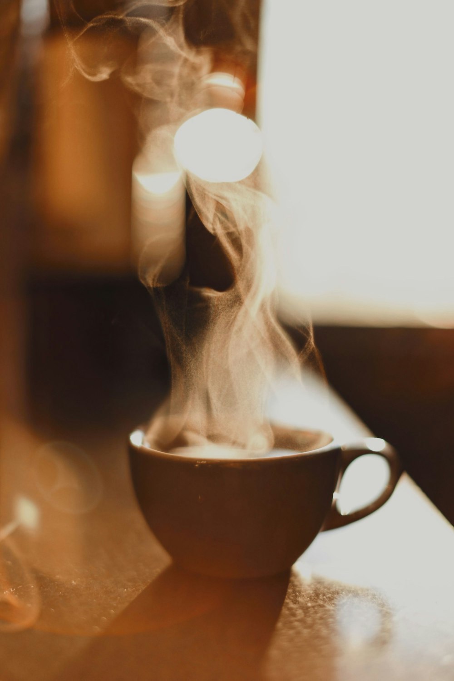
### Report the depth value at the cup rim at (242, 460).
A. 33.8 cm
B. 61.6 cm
A

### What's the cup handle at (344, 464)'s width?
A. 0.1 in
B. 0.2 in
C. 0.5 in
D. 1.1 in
D

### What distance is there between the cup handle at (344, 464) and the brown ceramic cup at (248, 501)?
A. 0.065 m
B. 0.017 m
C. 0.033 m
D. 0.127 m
A

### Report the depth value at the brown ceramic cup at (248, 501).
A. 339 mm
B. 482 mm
A

